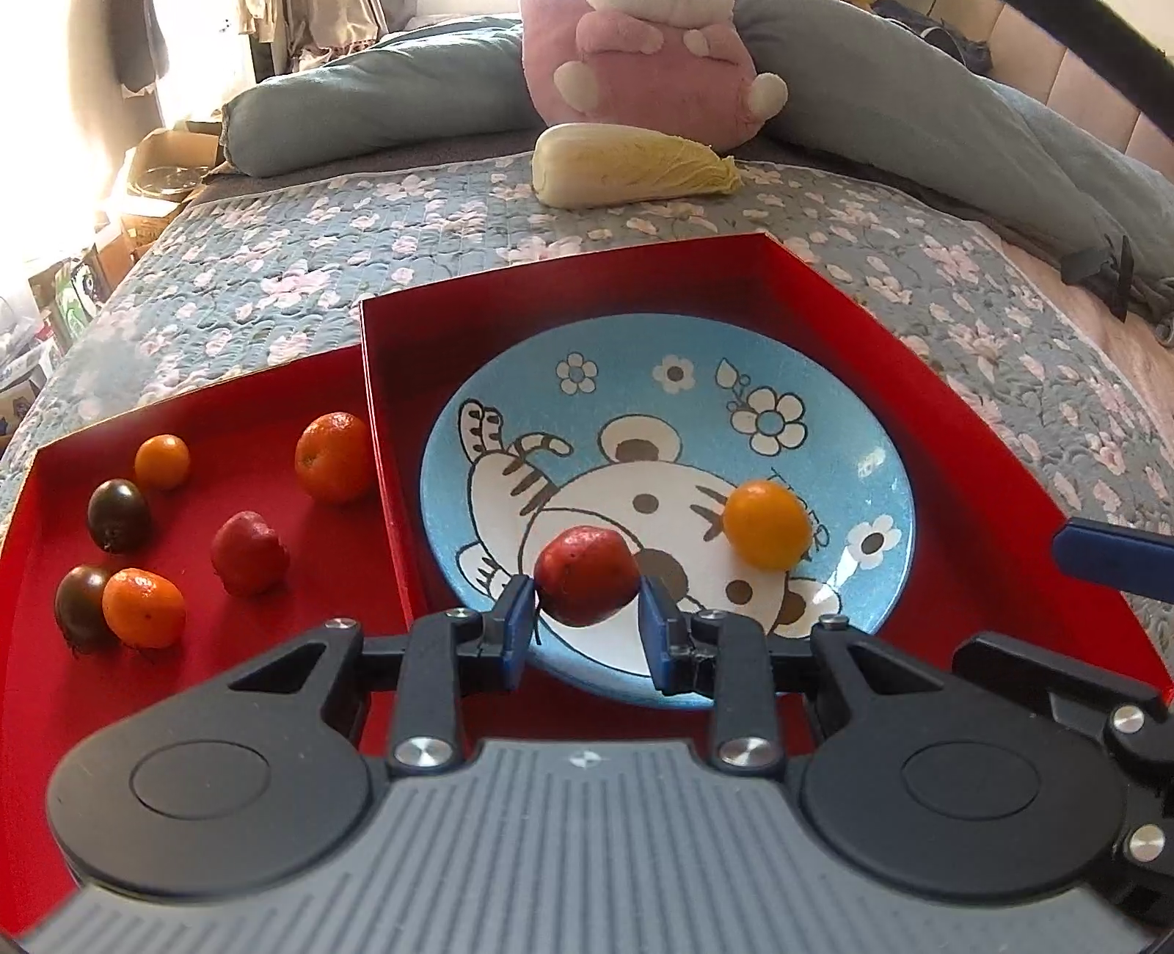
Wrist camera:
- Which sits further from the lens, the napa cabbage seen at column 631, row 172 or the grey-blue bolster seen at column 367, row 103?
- That would be the grey-blue bolster.
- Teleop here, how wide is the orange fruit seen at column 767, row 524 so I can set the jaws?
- I'd say 32 mm.
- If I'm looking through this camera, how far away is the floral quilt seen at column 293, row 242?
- Roughly 428 mm.
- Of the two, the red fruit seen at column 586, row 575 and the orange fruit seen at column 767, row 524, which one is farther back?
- The orange fruit is the farther one.
